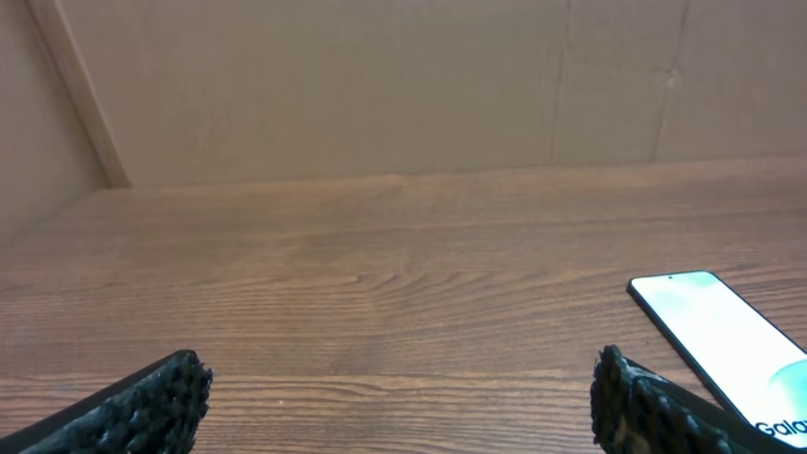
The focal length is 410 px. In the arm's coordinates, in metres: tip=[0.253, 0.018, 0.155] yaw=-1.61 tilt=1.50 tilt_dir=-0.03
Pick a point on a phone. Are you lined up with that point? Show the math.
Phone: at (747, 360)
Where the gripper would land if lowered straight down: below the picture
Error right in the picture ≈ 0.227 m
Error up in the picture ≈ 0.131 m
Picture right, in the arm's axes = (cos(yaw), sin(yaw)) = (cos(-1.61), sin(-1.61)) = (-0.039, -0.999)
Picture up, in the arm's axes = (-sin(yaw), cos(yaw)) = (0.999, -0.039)
Move = error right × picture right + error up × picture up = 0.227 × (-0.039, -0.999) + 0.131 × (0.999, -0.039) = (0.122, -0.232) m
Target = tip + move = (0.253, 0.018) + (0.122, -0.232) = (0.375, -0.214) m
Length of the move = √(0.122² + (-0.232)²) = 0.262 m
Lined up (within 0.02 m)? 0.262 ≥ 0.02, so no
